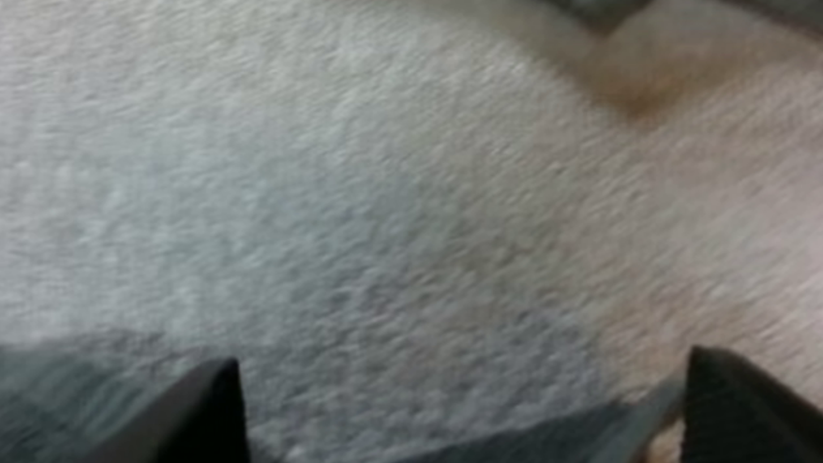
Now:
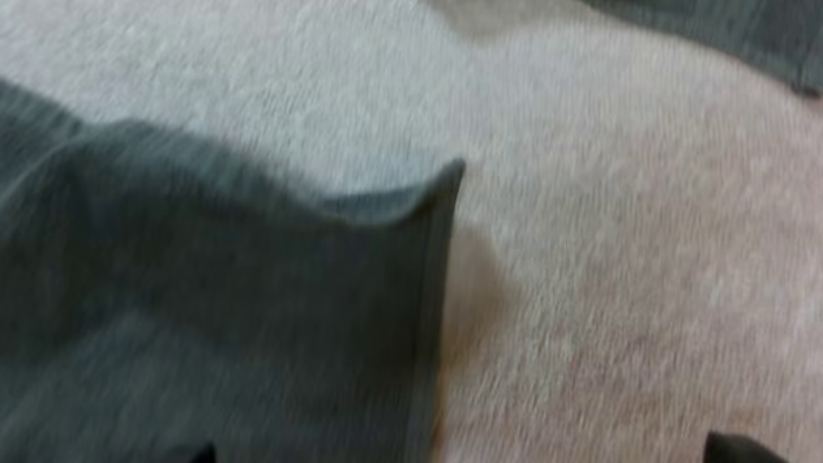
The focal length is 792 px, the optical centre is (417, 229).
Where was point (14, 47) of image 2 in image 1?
out of view
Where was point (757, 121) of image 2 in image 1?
out of view
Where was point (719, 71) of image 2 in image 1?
out of view
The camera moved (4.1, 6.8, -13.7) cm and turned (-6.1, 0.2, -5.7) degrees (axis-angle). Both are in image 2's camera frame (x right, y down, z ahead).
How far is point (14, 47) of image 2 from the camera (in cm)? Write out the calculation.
Same point in image 1: out of view, so can't triangulate
Depth ≈ 35.1 cm
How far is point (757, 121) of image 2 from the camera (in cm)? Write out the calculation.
Same point in image 1: out of view, so can't triangulate
Depth ≈ 33.6 cm
